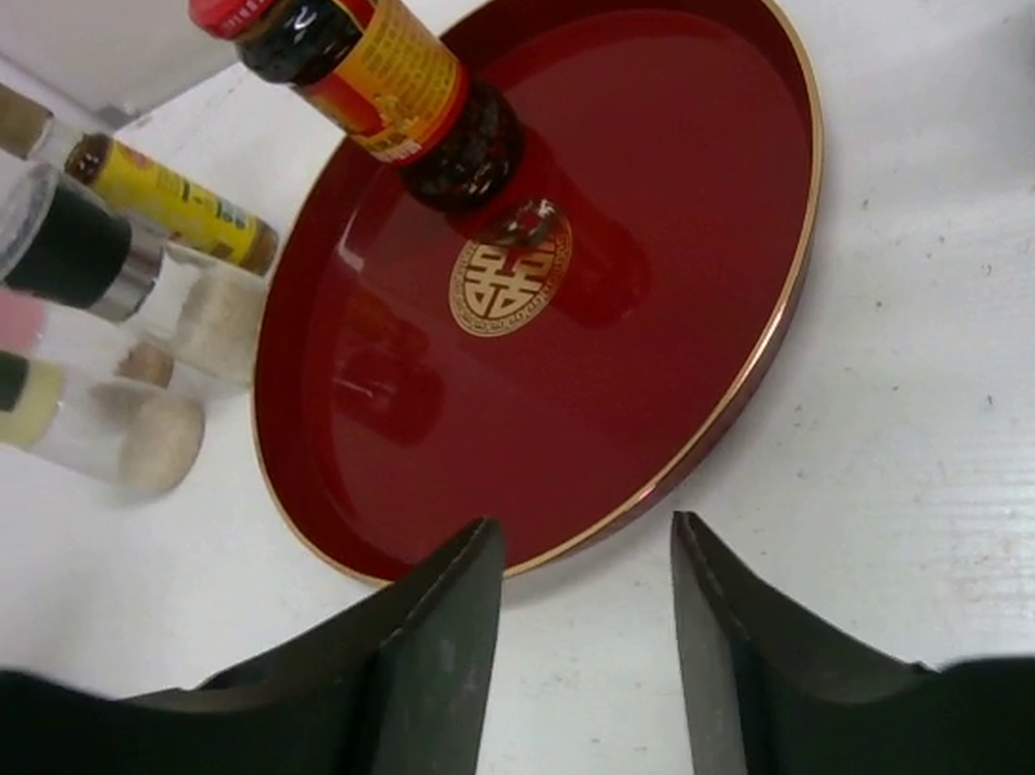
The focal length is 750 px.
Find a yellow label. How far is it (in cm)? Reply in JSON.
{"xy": [137, 185], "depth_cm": 39.7}
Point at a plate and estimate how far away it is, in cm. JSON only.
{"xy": [449, 378], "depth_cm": 33.8}
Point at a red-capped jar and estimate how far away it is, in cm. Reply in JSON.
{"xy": [331, 37], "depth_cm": 27.9}
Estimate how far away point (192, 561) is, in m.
0.405
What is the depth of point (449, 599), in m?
0.100
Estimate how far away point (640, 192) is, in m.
0.314
